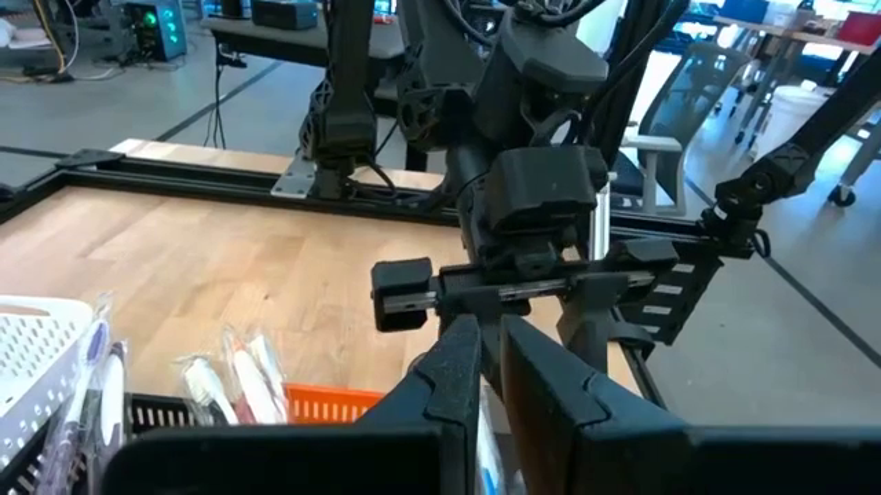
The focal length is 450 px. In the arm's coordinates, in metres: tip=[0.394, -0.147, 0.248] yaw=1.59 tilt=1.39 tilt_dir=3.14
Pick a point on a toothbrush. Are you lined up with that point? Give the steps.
Toothbrush: pixel (65, 439)
Going straight down, the gripper lands: below the image
Error right in the image ≈ -0.209 m
Error up in the image ≈ 0.084 m
Image right, in the arm's axes = (cos(yaw), sin(yaw)) = (cos(1.59), sin(1.59)) = (-0.019, 1.000)
Image up, in the arm's axes = (-sin(yaw), cos(yaw)) = (-1.000, -0.019)
Move = error right × image right + error up × image up = -0.209 × (-0.019, 1.000) + 0.084 × (-1.000, -0.019) = (-0.080, -0.211) m
Goal = tip + move = (0.394, -0.147) + (-0.080, -0.211) = (0.314, -0.358) m
Distance to move = √((-0.080)² + (-0.211)²) = 0.226 m
Lined up (within 0.02 m)? 0.226 ≥ 0.02, so no
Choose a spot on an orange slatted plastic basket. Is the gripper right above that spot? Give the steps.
Orange slatted plastic basket: pixel (320, 404)
Going straight down, the gripper lands: below the image
Error right in the image ≈ -0.071 m
Error up in the image ≈ 0.135 m
Image right, in the arm's axes = (cos(yaw), sin(yaw)) = (cos(1.59), sin(1.59)) = (-0.019, 1.000)
Image up, in the arm's axes = (-sin(yaw), cos(yaw)) = (-1.000, -0.019)
Move = error right × image right + error up × image up = -0.071 × (-0.019, 1.000) + 0.135 × (-1.000, -0.019) = (-0.134, -0.074) m
Goal = tip + move = (0.394, -0.147) + (-0.134, -0.074) = (0.260, -0.221) m
Distance to move = √((-0.134)² + (-0.074)²) = 0.153 m
Lined up (within 0.02 m)? 0.153 ≥ 0.02, so no
